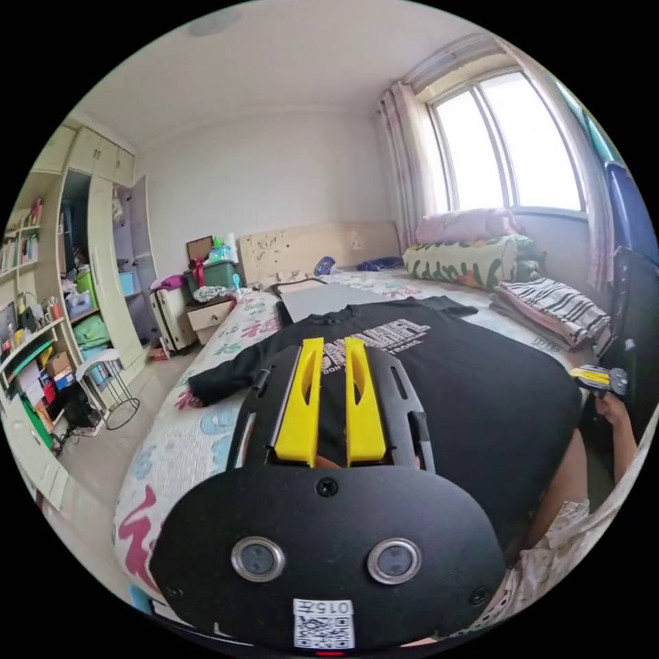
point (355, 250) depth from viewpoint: 2.66 meters
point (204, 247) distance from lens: 2.05 meters
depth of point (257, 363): 0.53 meters
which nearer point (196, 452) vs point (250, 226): Point (196, 452)
